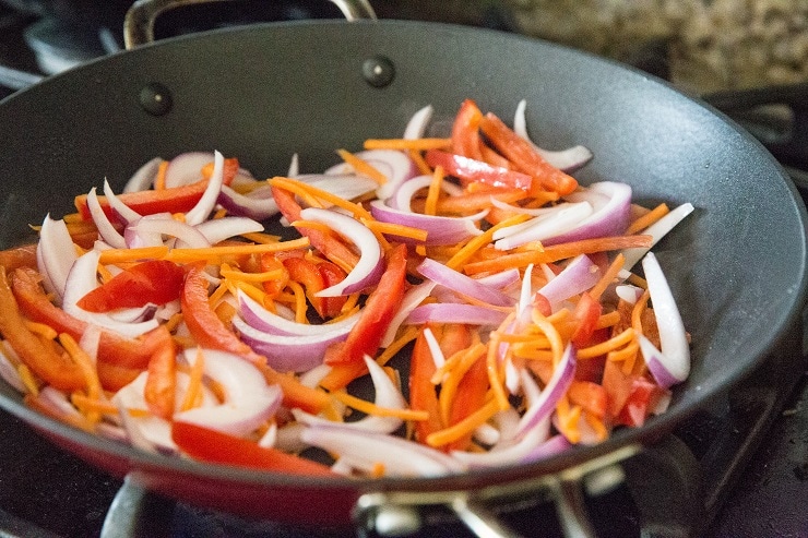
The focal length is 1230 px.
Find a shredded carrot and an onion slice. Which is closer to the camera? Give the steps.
Shredded carrot: pixel (557, 253), depth ~ 48.4 cm
Onion slice: pixel (379, 452), depth ~ 40.1 cm
Comparison: 40.1 < 48.4
Closer to the camera: onion slice
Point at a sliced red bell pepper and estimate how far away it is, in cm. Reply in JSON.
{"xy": [159, 195], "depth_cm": 51.4}
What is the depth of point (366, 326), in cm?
45.2
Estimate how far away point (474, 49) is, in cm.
55.4
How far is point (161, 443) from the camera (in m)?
0.407
